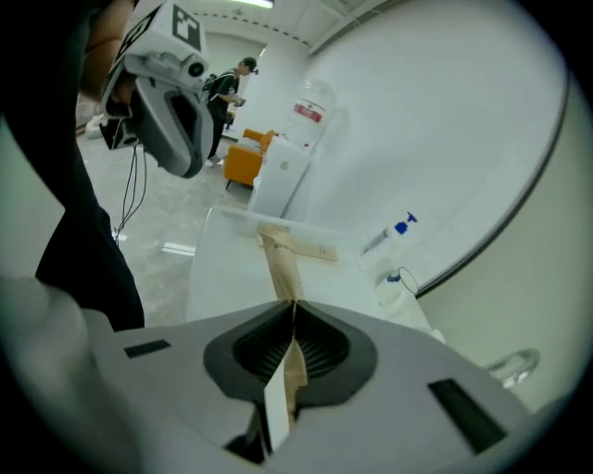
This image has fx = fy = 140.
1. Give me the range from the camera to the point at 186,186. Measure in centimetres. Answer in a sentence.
It's roughly 136.6 centimetres from the lens.
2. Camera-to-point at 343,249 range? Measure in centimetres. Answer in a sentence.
The camera is 39.8 centimetres from the point at 343,249.
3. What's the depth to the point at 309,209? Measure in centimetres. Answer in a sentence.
I'd say 93.7 centimetres.
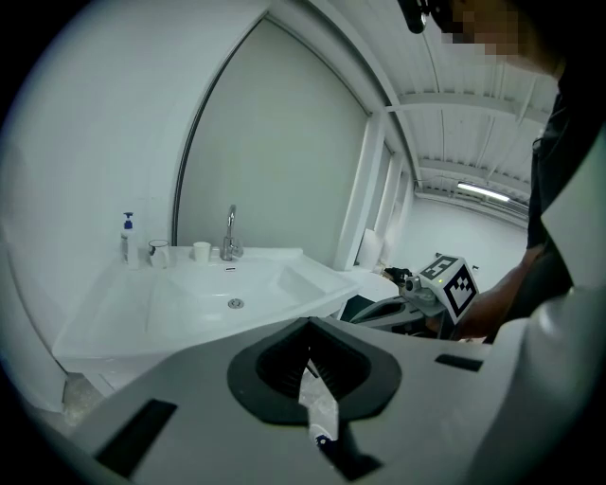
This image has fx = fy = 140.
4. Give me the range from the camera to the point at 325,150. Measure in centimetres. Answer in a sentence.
It's roughly 112.7 centimetres from the lens.
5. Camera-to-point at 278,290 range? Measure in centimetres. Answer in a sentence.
The camera is 72.4 centimetres from the point at 278,290.
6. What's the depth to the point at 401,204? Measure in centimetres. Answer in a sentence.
I'd say 275.9 centimetres.
